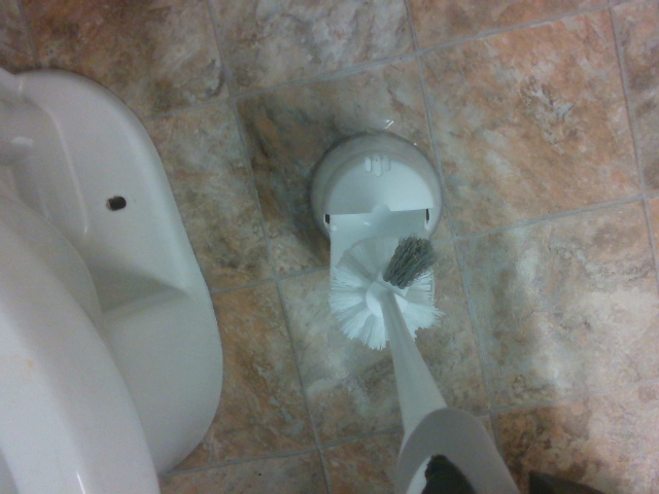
What is the true 3D distance from pixel [26, 44] to pixel [152, 386]? A rough figure will do.
Answer:
39cm
Which of these two is further from the camera: pixel [26, 44], pixel [152, 386]?
Answer:
pixel [26, 44]
Report the depth value at pixel [580, 275]. A rough figure will do.
Answer:
67cm
